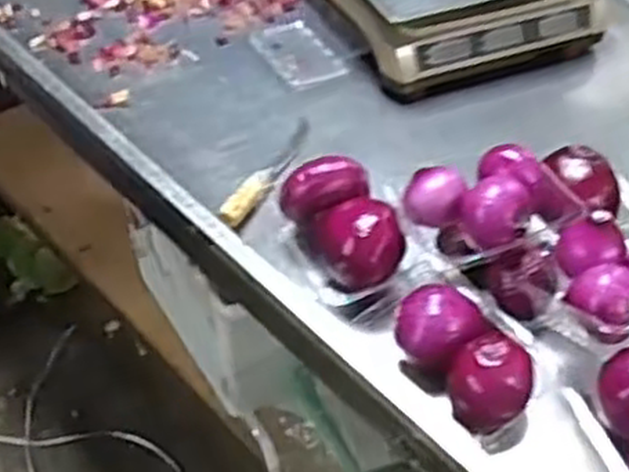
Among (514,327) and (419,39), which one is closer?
(514,327)

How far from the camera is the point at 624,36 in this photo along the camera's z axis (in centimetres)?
114.9

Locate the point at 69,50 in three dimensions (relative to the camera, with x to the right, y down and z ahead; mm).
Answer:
(-280, -214, 1050)

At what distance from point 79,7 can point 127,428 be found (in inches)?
25.68

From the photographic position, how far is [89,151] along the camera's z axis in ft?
3.17

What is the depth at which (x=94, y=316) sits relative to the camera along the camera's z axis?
152.6cm

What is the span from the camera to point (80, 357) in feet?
4.78

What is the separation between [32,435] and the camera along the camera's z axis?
141.4cm

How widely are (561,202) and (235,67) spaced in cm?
43.4

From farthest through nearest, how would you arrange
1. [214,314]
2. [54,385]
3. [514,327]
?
[54,385] > [214,314] > [514,327]

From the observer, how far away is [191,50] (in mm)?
1050

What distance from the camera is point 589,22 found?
3.246ft

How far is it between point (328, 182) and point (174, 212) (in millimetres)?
163

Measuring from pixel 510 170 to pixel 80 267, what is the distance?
0.67 meters

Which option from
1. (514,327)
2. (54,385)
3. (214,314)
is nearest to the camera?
(514,327)

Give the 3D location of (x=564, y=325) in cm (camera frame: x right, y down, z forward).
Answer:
(21.2, 7.6, 73.5)

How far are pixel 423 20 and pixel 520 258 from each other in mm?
328

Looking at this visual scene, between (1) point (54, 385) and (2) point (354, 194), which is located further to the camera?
(1) point (54, 385)

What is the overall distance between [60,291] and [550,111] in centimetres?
95.9

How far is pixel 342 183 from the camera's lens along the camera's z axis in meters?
0.81

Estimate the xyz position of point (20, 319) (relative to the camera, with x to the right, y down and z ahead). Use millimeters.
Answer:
(-502, 142, 1569)

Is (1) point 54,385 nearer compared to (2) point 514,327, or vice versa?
(2) point 514,327

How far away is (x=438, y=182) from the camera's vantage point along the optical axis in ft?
2.44
